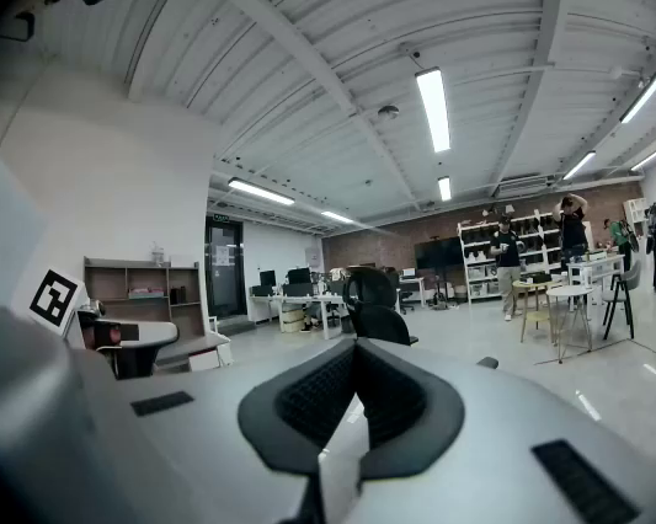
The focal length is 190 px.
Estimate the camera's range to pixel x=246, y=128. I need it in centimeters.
183.3 cm.
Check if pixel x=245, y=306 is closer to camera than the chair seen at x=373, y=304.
No.
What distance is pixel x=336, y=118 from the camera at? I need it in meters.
1.804 m.
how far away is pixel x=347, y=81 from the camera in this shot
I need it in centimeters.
130.6 cm.
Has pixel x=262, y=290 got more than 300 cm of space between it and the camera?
Yes.
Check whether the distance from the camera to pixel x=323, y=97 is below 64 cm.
No.
